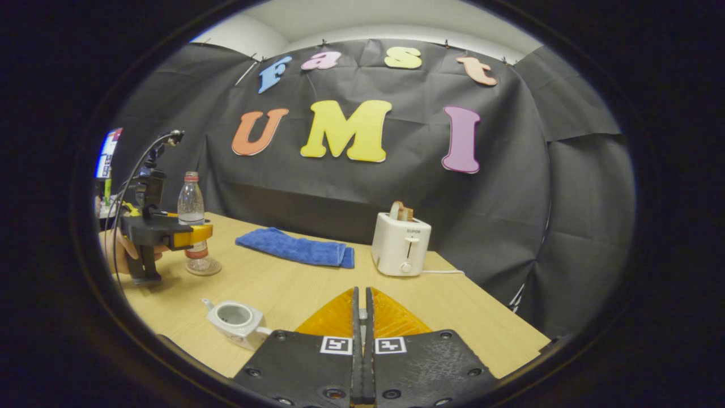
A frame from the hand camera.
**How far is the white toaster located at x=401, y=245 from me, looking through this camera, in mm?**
That's 456 mm.

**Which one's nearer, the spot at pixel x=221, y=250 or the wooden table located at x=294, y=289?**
Should be the wooden table located at x=294, y=289.

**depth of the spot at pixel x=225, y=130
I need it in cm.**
Estimated at 67.7 cm.

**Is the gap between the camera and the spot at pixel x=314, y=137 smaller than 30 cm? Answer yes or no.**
No.

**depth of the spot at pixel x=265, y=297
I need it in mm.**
I'd say 286 mm.

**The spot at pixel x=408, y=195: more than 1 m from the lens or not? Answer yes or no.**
No.

